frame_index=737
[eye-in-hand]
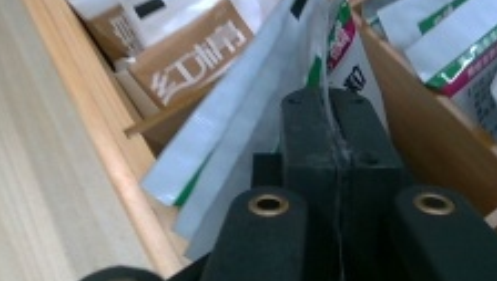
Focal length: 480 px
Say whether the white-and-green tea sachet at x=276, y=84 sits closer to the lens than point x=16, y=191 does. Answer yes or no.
yes

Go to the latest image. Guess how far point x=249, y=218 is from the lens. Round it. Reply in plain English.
The camera is 7 centimeters from point x=249, y=218.

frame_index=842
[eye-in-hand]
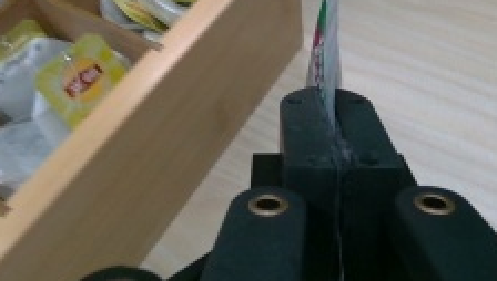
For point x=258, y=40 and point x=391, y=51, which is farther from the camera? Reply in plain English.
The more distant is point x=391, y=51.

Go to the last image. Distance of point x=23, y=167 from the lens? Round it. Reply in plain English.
Roughly 17 centimeters from the viewpoint.

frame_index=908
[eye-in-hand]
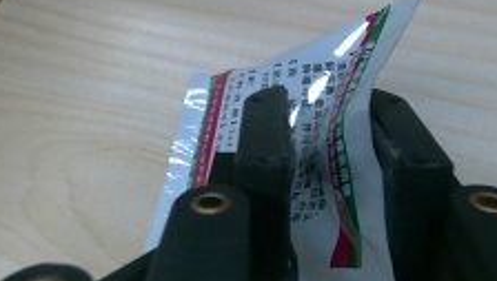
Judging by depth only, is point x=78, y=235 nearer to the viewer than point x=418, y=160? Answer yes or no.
no

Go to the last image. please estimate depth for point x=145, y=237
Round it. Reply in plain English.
14 centimeters or so.

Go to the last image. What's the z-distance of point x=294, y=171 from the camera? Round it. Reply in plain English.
The camera is 9 centimeters from point x=294, y=171.

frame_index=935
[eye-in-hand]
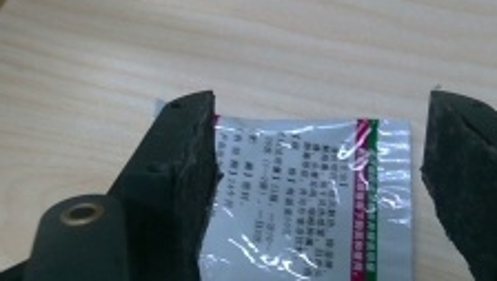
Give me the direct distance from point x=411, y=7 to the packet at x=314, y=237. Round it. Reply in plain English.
I'd say 9 centimeters.

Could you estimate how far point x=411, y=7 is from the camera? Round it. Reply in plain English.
Around 17 centimeters.

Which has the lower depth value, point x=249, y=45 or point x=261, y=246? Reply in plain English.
Point x=261, y=246 is closest.

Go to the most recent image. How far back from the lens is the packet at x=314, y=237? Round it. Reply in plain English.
About 14 centimeters from the camera.

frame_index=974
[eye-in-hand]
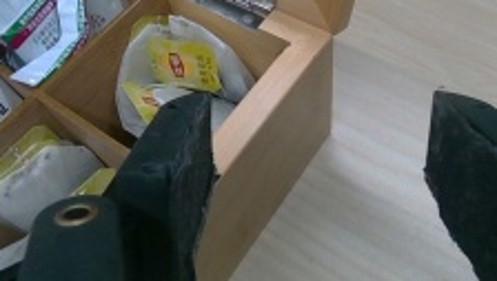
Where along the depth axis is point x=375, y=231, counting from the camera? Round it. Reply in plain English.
Roughly 22 centimeters from the viewpoint.

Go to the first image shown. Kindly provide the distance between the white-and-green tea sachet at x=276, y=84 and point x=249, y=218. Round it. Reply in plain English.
5 centimeters or so.

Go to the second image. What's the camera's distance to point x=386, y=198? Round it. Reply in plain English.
Roughly 8 centimeters from the viewpoint.

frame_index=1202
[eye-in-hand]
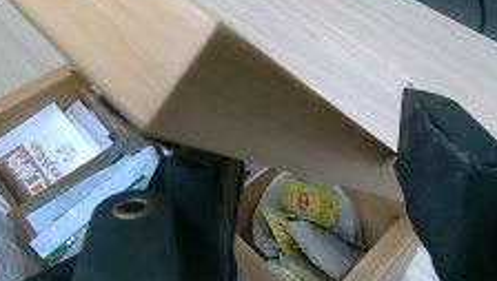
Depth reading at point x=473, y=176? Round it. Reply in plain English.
I'd estimate 7 centimeters.

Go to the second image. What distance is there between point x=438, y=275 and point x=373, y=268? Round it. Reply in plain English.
Somewhere around 2 centimeters.

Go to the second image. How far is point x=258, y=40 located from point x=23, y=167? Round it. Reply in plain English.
I get 11 centimeters.

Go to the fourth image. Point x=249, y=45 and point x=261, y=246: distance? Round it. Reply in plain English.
I get 7 centimeters.

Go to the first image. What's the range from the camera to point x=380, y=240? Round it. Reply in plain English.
Roughly 8 centimeters from the viewpoint.

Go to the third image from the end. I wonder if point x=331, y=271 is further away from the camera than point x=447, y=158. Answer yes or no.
yes

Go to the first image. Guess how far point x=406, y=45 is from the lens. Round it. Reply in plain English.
Roughly 13 centimeters from the viewpoint.

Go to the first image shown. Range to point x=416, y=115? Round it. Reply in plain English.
Looks like 13 centimeters.

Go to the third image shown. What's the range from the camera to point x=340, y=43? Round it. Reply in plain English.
Its depth is about 9 centimeters.

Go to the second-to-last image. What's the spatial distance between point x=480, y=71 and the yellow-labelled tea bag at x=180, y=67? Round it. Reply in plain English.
About 16 centimeters.

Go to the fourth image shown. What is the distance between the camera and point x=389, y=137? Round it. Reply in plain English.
About 15 centimeters.

